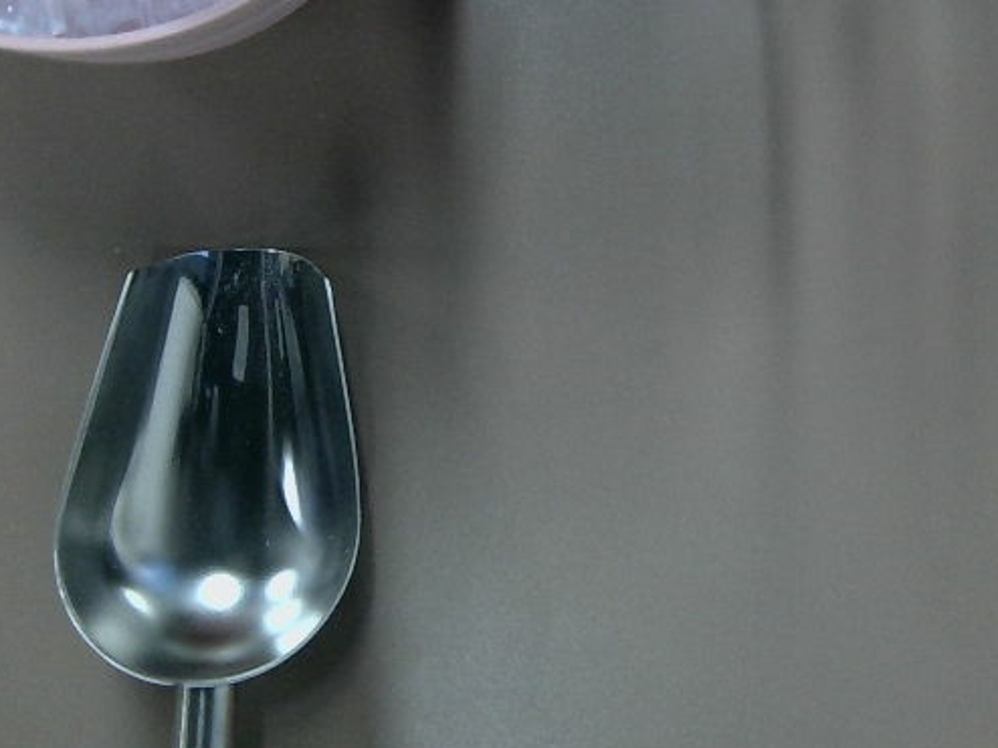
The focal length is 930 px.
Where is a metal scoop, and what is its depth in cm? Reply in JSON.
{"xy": [209, 486], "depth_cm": 31.0}
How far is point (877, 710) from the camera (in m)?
0.351
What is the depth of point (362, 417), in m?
0.344
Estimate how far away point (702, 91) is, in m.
0.354
